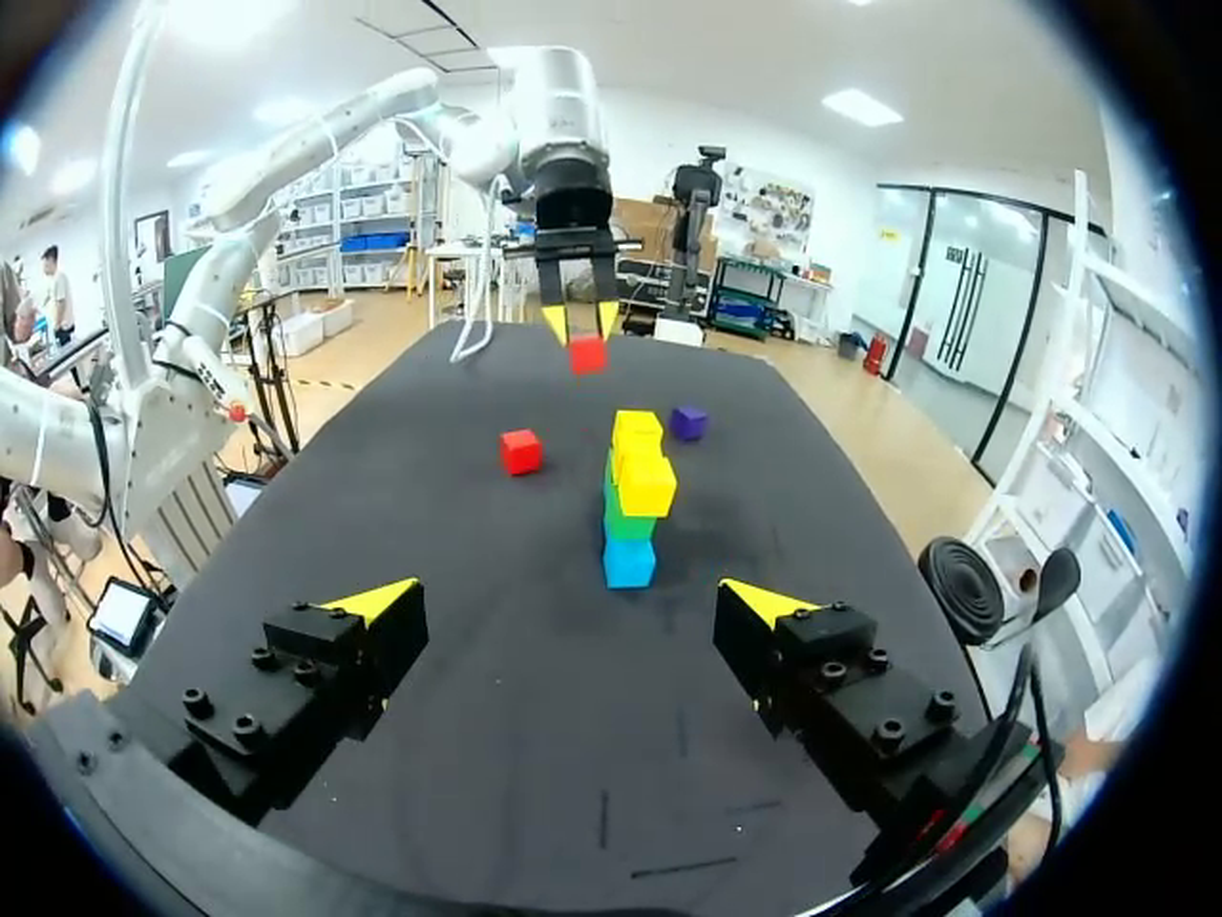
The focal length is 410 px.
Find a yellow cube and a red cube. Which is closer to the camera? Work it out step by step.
Yellow cube: at (646, 486), depth ~ 25.3 cm
Red cube: at (520, 447), depth ~ 37.4 cm
Compare the depths: 25.3 < 37.4
Answer: yellow cube
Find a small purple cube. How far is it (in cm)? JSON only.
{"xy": [690, 421], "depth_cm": 45.9}
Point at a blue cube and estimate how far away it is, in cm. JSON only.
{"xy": [631, 562], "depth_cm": 27.3}
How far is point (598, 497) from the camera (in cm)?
36.9
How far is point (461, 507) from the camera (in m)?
0.336
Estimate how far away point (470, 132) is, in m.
0.364
